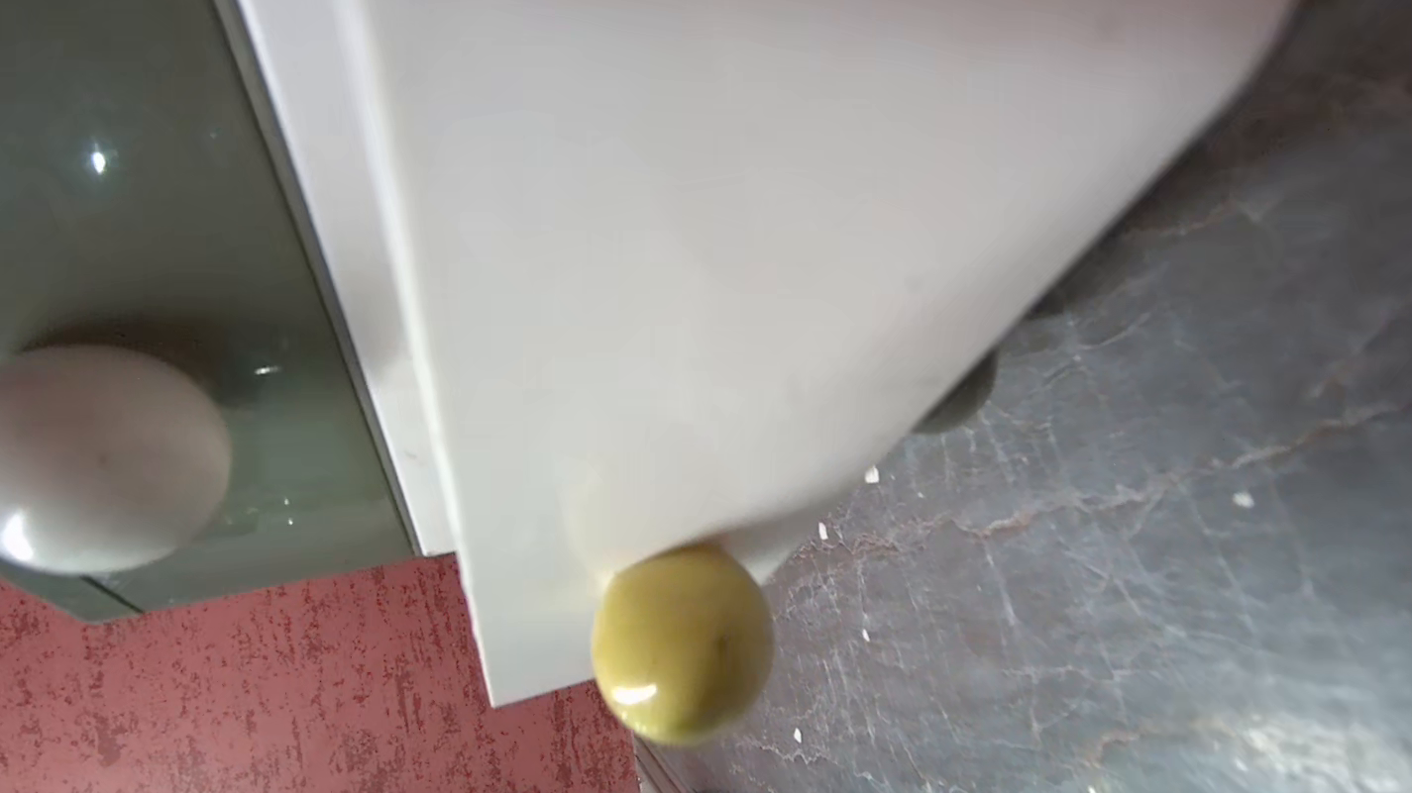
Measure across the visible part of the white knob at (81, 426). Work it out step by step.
Physical span: about 2.8 cm
Endpoints: (81, 346), (81, 575)
Span in pixels = 575 - 346 = 229 px
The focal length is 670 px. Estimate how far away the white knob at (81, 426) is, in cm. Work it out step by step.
Distance from the camera = focal length * physical span / span in pixels = 670 * 2.8 / 229 = 8.2 cm
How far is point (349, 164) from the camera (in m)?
0.08
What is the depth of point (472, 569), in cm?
11.5
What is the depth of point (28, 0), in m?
0.06
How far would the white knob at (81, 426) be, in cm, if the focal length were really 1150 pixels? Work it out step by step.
Distance from the camera = focal length * physical span / span in pixels = 1150 * 2.8 / 229 = 14.1 cm
